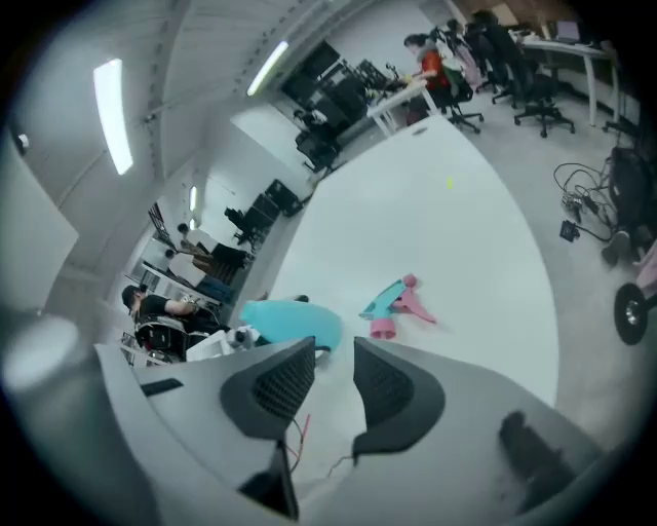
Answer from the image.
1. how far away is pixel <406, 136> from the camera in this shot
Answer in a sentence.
Seen from the camera, pixel <406, 136> lies at a depth of 40.8 centimetres.
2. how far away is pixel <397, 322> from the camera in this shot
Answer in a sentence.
Seen from the camera, pixel <397, 322> lies at a depth of 19.1 centimetres.
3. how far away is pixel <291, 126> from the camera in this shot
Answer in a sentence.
Seen from the camera, pixel <291, 126> lies at a depth of 303.9 centimetres.
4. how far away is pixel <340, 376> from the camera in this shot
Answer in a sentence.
Seen from the camera, pixel <340, 376> lies at a depth of 20.7 centimetres.
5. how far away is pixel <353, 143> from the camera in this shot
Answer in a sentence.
Seen from the camera, pixel <353, 143> lies at a depth of 371.0 centimetres.
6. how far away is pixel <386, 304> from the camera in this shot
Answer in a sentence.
Seen from the camera, pixel <386, 304> lies at a depth of 19.7 centimetres.
